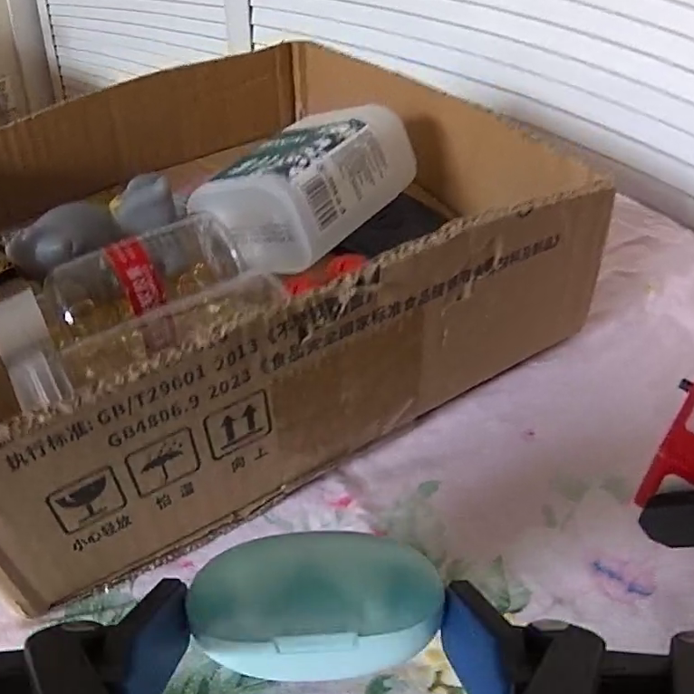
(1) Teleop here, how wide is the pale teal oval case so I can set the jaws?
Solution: 31 mm
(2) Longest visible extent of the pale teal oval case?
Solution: 54 mm
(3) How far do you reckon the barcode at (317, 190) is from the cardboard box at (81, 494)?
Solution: 145 mm
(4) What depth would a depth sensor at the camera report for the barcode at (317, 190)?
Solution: 246 mm
